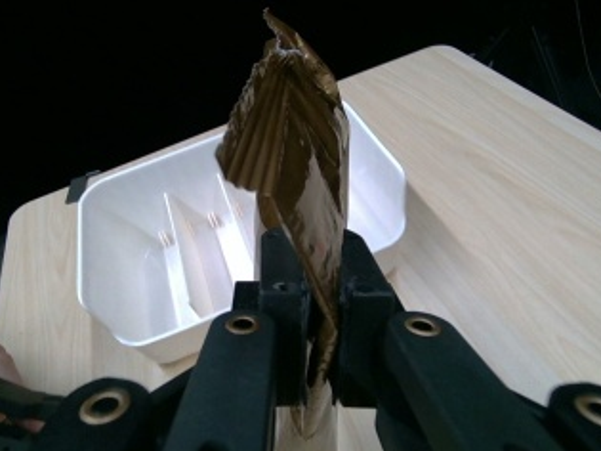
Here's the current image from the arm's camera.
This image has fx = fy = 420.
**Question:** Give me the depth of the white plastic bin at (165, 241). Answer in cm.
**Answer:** The camera is 40.1 centimeters from the white plastic bin at (165, 241).

